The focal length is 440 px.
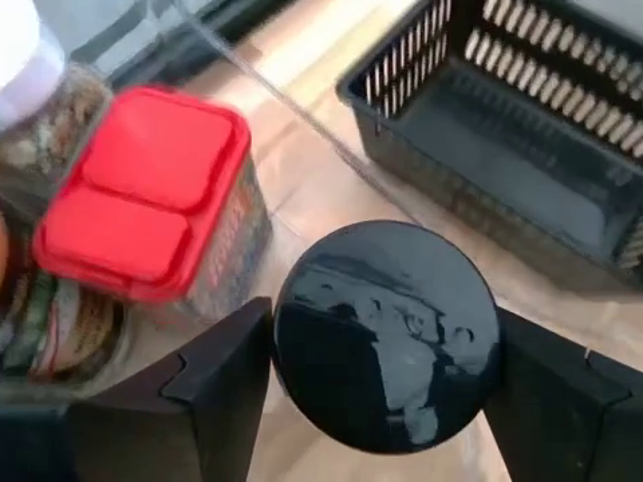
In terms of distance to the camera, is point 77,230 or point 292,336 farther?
point 77,230

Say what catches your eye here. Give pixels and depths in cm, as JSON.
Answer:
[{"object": "black-capped orange bottle", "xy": [383, 351], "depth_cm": 7.9}, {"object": "red-lidded spice jar", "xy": [154, 201], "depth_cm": 12.6}]

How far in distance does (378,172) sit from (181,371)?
175 mm

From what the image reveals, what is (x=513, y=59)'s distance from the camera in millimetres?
229

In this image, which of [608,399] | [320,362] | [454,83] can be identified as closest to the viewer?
[608,399]

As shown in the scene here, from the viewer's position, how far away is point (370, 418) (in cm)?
7.7

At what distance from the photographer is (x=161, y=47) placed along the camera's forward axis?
230mm

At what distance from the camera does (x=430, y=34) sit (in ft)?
0.711

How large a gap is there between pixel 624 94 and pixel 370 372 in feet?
0.694

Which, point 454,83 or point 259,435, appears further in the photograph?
point 454,83

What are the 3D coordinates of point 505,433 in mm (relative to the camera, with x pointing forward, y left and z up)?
(84, -36, -38)

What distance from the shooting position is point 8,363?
0.118 meters

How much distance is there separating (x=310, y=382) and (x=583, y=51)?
0.705ft

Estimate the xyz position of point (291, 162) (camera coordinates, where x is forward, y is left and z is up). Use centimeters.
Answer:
(22.8, 1.6, 4.1)

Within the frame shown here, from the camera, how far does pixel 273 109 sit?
24.0 centimetres

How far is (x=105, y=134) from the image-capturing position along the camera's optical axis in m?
0.133

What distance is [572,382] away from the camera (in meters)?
0.064

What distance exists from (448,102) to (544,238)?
10.6 cm
